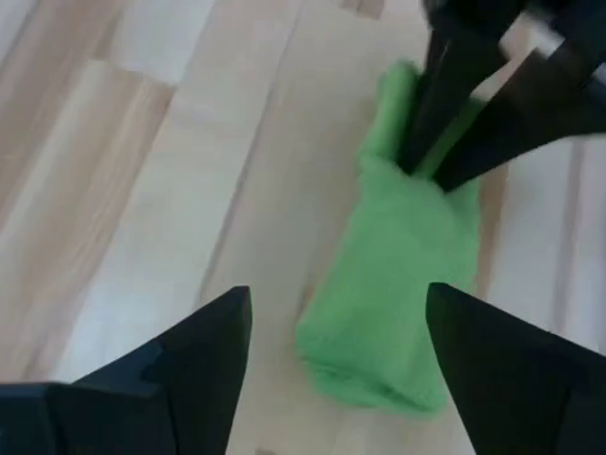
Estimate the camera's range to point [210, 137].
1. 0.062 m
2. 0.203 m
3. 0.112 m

2

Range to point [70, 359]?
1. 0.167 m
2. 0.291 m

1

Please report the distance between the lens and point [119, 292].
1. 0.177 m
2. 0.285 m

1

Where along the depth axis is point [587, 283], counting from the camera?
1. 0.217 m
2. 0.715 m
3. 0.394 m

1

